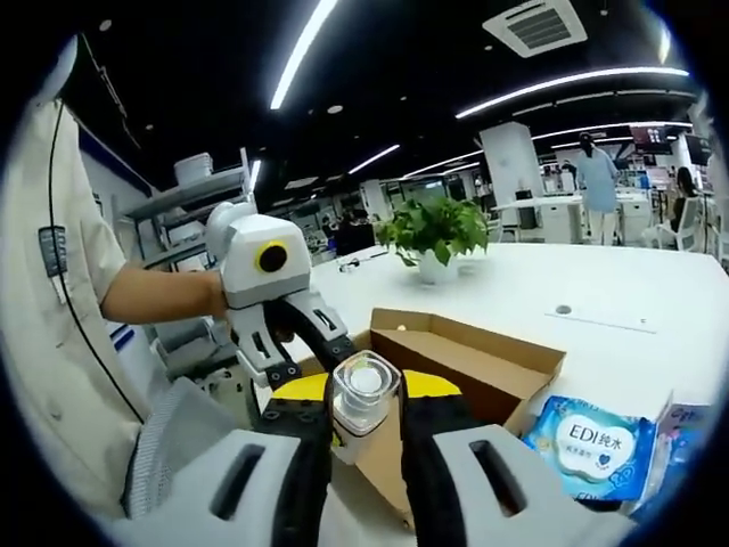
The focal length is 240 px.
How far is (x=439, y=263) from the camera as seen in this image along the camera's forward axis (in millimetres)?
758

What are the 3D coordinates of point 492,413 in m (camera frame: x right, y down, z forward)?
(0.135, 0.154, 0.197)

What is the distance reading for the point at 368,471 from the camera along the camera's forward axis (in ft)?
0.70

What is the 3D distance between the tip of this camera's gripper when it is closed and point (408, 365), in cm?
22.1

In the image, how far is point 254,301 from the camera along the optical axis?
18.0cm

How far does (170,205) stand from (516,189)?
20.259 ft

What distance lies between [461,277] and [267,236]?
2.435ft

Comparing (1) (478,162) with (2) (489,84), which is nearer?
(2) (489,84)

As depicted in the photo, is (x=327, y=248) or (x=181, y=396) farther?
(x=327, y=248)

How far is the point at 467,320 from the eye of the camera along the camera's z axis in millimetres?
508

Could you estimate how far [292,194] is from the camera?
5632 millimetres

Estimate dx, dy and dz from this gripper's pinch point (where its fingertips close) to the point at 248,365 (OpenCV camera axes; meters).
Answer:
(-0.094, 0.012, 0.018)

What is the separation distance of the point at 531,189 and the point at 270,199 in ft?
20.38

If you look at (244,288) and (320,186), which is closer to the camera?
(244,288)

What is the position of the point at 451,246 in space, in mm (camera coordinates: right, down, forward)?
(253, -67, 680)

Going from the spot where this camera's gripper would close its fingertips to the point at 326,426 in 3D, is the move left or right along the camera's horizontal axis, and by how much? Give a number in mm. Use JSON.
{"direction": "left", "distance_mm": 25}

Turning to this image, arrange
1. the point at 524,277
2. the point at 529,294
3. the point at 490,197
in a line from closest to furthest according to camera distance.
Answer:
the point at 529,294
the point at 524,277
the point at 490,197

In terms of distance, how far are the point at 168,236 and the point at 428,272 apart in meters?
4.00

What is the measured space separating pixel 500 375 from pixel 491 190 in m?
5.92

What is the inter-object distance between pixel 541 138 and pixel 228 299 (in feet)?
22.83

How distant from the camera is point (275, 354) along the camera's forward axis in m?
0.15

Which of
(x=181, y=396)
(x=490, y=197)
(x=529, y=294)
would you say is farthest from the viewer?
(x=490, y=197)

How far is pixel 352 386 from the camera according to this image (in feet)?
0.34

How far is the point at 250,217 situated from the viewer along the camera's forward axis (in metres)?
0.18

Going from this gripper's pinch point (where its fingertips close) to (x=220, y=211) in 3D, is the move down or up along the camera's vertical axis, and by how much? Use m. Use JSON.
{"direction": "up", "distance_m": 0.103}

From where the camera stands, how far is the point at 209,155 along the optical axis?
6.478ft

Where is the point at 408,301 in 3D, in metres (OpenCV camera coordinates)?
(0.128, 0.098, 0.720)
